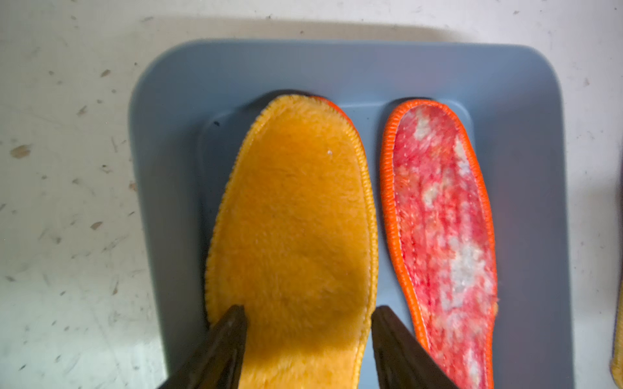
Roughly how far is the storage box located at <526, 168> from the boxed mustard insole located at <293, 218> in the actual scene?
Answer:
About 12.6 centimeters apart.
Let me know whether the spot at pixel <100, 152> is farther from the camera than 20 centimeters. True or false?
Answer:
False
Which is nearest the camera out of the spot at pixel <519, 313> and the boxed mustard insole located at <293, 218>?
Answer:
The boxed mustard insole located at <293, 218>.
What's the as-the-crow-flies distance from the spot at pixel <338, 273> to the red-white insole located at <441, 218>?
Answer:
approx 6.7 centimeters
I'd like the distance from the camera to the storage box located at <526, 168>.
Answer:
The depth is 11.5 centimeters.
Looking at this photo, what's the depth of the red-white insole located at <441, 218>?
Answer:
About 12.3 centimeters from the camera.
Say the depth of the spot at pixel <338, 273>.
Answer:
Somewhere near 10.5 centimeters.
